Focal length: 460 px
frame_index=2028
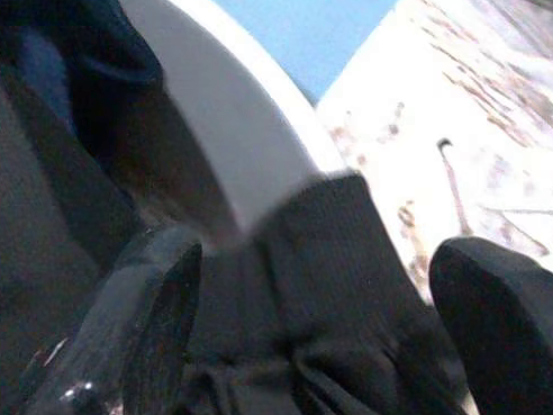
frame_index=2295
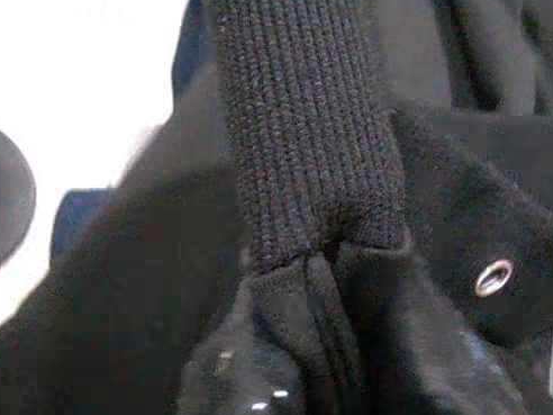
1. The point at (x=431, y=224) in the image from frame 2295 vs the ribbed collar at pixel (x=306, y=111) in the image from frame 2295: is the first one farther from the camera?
Yes
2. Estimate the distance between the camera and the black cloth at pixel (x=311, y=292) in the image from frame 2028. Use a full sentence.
The estimated depth of the black cloth at pixel (x=311, y=292) in the image from frame 2028 from the camera is 125 mm.
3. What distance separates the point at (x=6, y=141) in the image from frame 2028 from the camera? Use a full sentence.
The camera sees the point at (x=6, y=141) in the image from frame 2028 at a depth of 118 mm.
